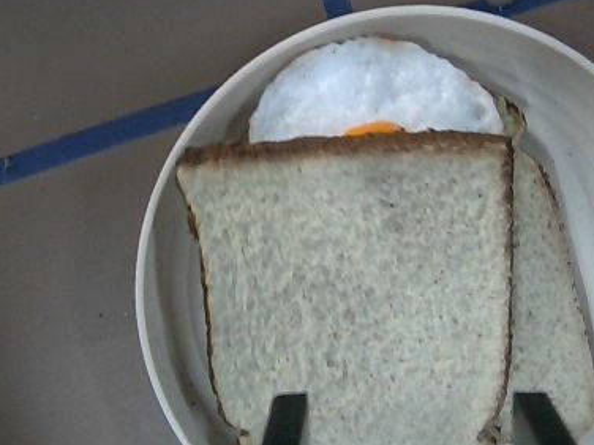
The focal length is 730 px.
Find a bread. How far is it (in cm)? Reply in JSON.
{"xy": [357, 250], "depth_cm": 24.2}
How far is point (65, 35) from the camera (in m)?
0.28
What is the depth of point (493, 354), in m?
0.25
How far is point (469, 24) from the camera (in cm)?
25.4
